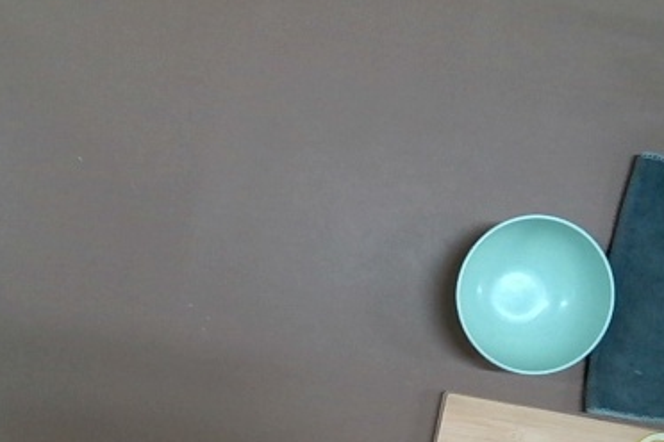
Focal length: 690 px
Identify the direction, left or right, in which the green bowl at (536, 278) must move to be horizontally centred in the picture.
Left.
Does the green bowl at (536, 278) come in wider than 30 cm?
Nope.
